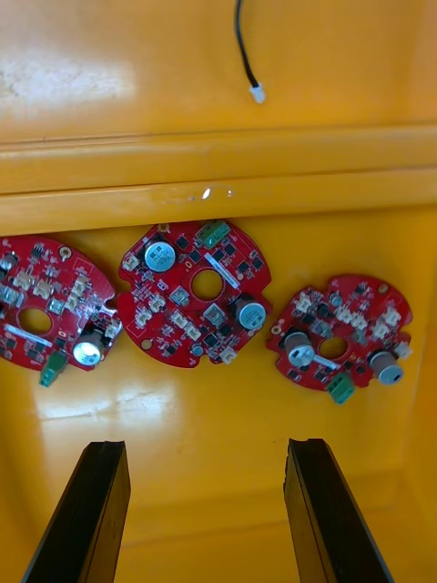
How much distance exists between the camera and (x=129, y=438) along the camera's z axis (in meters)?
0.252

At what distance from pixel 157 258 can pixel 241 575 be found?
0.863 ft

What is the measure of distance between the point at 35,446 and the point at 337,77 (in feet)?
0.976

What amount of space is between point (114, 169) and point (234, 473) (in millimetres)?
243

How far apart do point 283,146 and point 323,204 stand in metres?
0.029

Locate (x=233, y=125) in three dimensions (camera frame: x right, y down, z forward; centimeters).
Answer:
(1.2, -8.4, 19.0)

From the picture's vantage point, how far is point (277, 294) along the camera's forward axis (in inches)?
8.88

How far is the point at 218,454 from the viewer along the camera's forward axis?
0.874 ft

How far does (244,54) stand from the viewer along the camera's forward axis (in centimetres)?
17.7

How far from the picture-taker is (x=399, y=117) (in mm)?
197

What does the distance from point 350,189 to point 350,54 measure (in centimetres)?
9.3

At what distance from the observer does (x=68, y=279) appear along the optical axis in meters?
0.197

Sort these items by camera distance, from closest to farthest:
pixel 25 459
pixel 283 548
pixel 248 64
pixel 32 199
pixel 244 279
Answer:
pixel 32 199 → pixel 248 64 → pixel 244 279 → pixel 25 459 → pixel 283 548

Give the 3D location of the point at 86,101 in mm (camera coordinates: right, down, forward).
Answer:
(-62, -92, 179)

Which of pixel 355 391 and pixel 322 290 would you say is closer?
pixel 322 290

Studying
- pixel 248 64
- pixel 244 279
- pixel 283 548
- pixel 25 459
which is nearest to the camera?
pixel 248 64

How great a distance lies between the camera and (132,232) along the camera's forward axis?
20.2 cm

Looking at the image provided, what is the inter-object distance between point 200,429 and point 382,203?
0.193 metres

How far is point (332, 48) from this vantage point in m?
0.183

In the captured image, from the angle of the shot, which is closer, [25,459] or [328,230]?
[328,230]

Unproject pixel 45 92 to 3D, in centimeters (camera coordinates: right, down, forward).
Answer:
(-8.2, -9.5, 17.6)

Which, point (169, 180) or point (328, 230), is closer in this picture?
point (169, 180)

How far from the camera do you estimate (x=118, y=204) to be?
13.6cm
